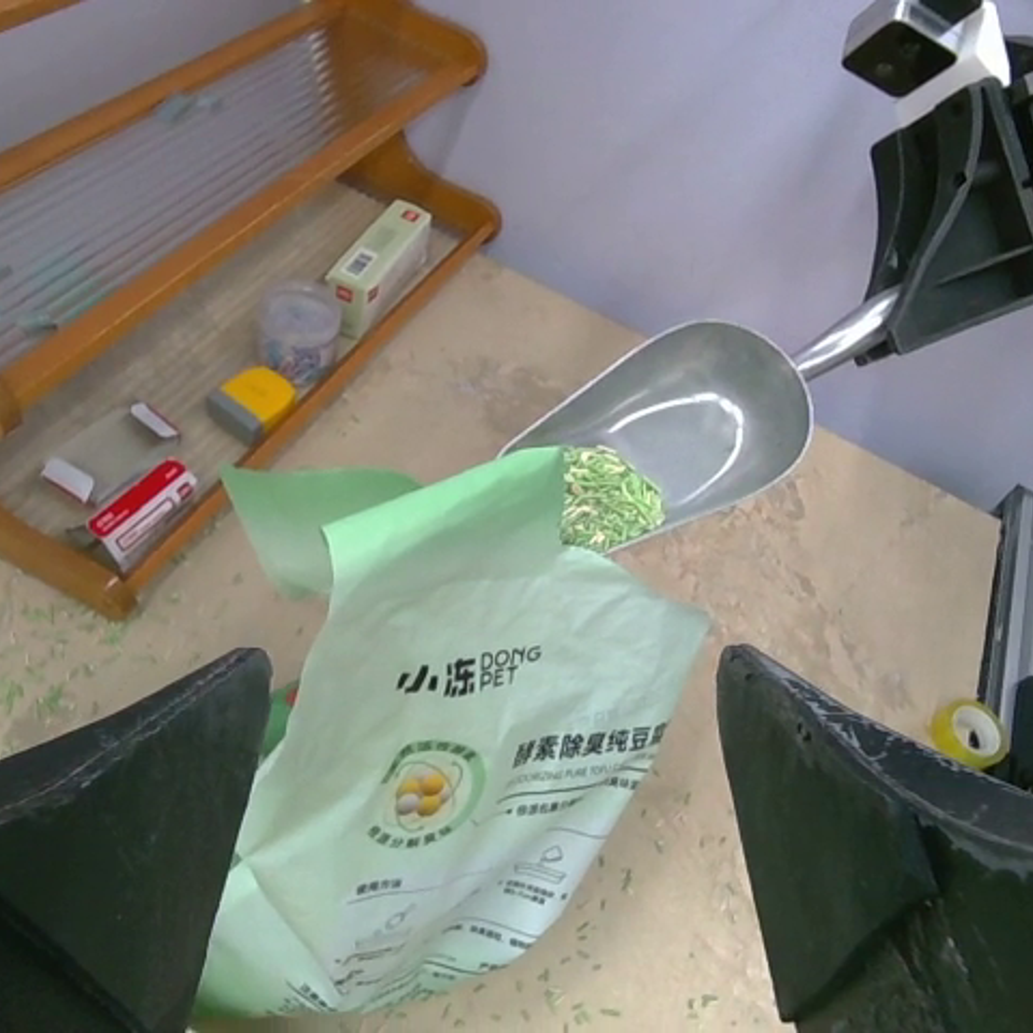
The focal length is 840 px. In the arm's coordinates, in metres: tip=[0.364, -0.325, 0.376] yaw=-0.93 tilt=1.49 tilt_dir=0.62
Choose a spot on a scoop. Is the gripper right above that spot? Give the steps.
Scoop: at (706, 407)
Where the gripper would land: (401, 937)
Offset right in the image ≈ 0.114 m
Offset up in the image ≈ 0.205 m
Image right, in the arm's axes = (cos(yaw), sin(yaw)) = (cos(-0.93), sin(-0.93)) = (0.598, -0.802)
Image up, in the arm's axes = (-sin(yaw), cos(yaw)) = (0.802, 0.598)
Move = offset right × image right + offset up × image up = 0.114 × (0.598, -0.802) + 0.205 × (0.802, 0.598) = (0.233, 0.031) m
Target = tip + move = (0.364, -0.325) + (0.233, 0.031) = (0.597, -0.294) m
Length of the move = √(0.233² + 0.031²) = 0.235 m
Lined up (within 0.02 m)? 0.235 ≥ 0.02, so no
